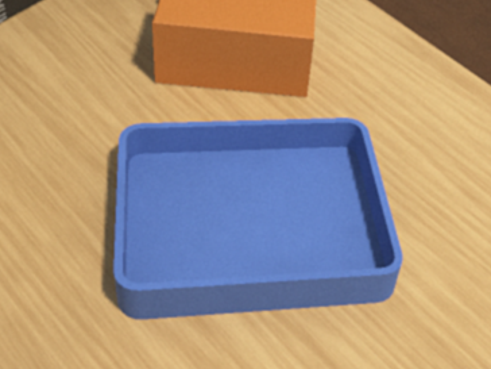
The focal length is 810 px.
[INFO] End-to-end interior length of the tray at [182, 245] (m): 0.08
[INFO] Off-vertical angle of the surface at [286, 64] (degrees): 0
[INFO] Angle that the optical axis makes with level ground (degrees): 48
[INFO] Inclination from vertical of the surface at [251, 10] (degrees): 90
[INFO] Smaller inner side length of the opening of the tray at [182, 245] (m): 0.07
